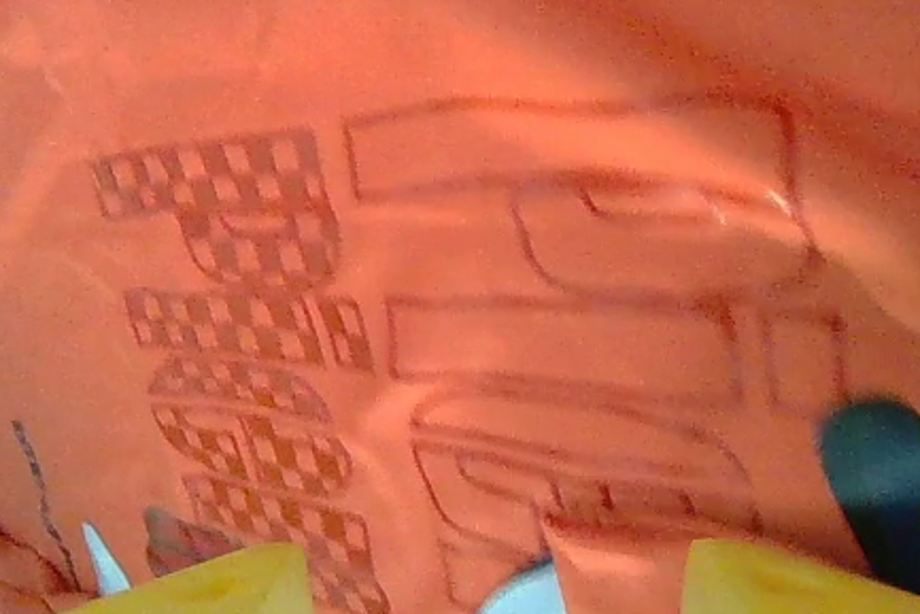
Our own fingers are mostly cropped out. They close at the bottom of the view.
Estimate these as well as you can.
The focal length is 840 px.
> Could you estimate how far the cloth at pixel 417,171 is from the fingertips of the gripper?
roughly 71mm
